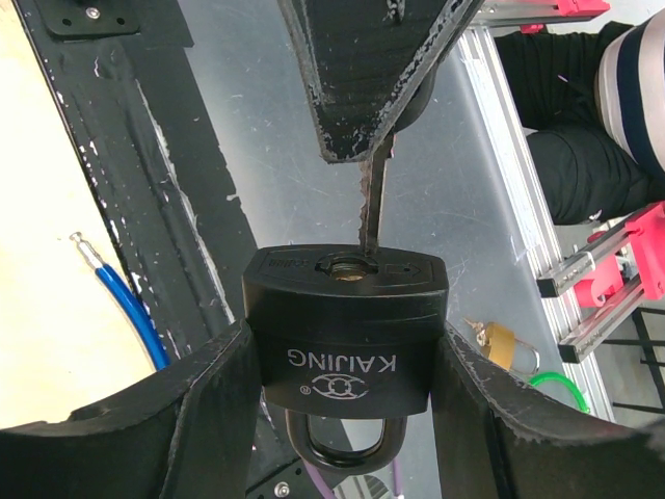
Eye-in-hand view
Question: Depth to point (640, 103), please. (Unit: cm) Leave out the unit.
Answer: 73.4

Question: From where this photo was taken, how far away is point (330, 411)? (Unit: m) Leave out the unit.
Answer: 0.133

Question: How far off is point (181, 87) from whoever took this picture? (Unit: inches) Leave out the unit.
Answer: 16.6

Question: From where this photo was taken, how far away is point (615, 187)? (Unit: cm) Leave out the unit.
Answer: 77.7

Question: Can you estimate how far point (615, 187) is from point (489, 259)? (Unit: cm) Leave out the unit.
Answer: 37.3

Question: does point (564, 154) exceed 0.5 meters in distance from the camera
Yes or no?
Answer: Yes

